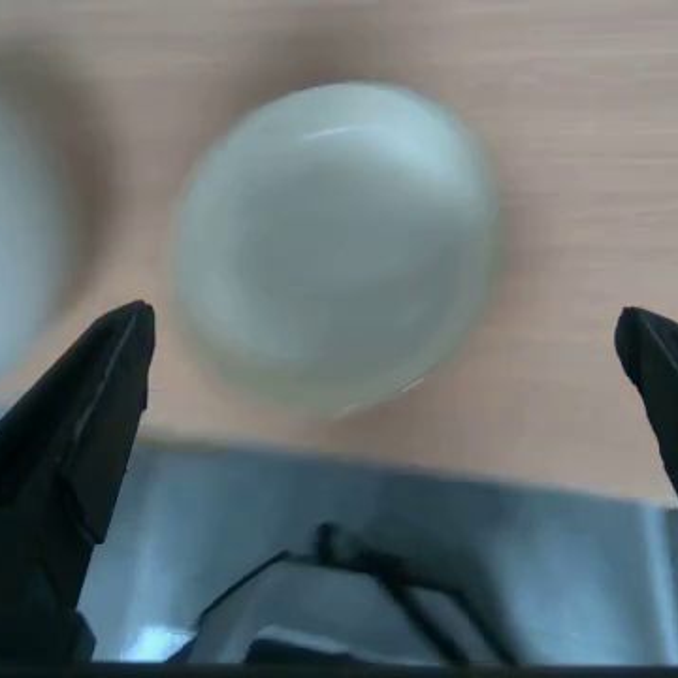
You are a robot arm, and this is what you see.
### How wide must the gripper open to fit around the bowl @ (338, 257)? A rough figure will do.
Around 0.16 m across.

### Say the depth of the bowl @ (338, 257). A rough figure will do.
I'd estimate 0.29 m.

